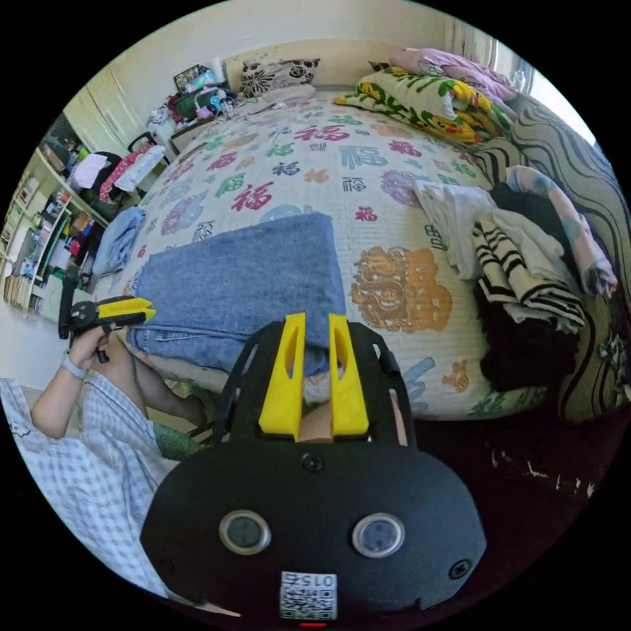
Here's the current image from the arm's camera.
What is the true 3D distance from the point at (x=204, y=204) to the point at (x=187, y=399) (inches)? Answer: 31.8
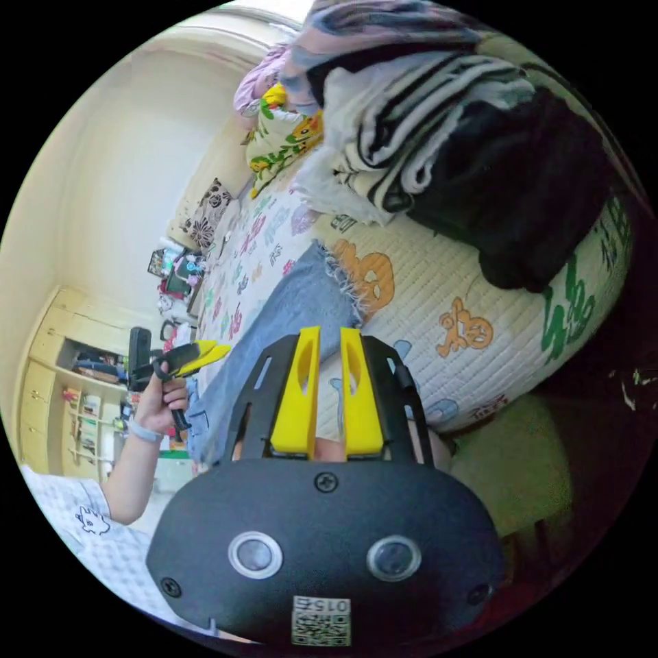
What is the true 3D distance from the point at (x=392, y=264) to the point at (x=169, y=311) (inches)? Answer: 116.5
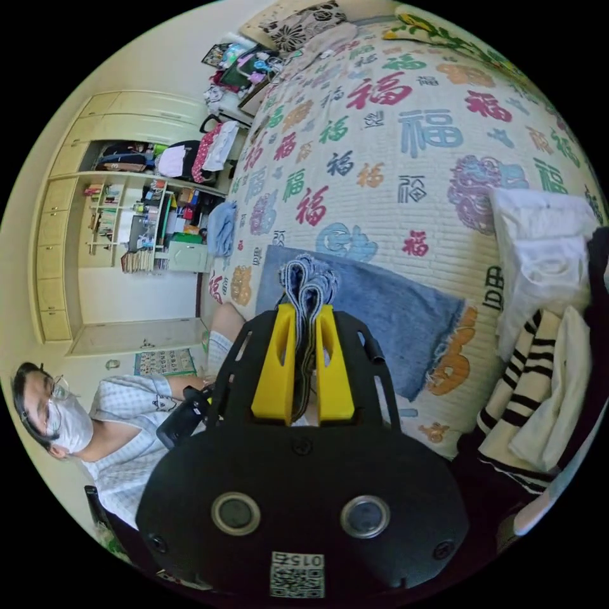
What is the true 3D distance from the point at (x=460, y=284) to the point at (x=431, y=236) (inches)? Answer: 4.2
